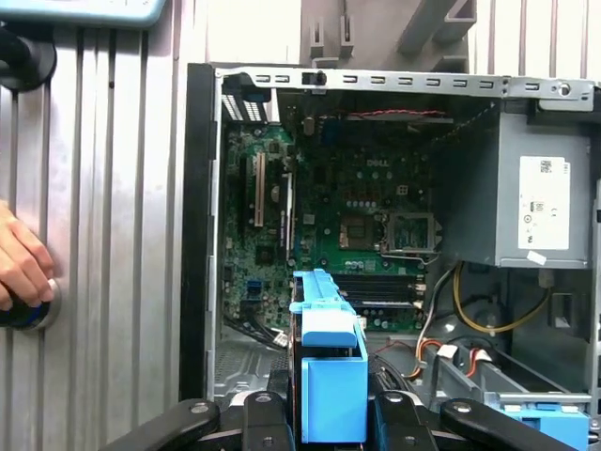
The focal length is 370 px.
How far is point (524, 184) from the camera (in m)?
0.310
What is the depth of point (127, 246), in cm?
46.4
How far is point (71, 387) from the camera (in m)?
0.465
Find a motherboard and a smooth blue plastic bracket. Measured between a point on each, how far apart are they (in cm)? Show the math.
Motherboard: at (334, 199), depth ≈ 44.9 cm
Smooth blue plastic bracket: at (114, 19), depth ≈ 43.5 cm
Gap across the image ≈ 33.7 cm
Depth gap = 44.9 - 43.5 = 1.4 cm
Distance = √(gap across the image² + depth gap²) = √(33.7² + 1.4²) = 33.7 cm
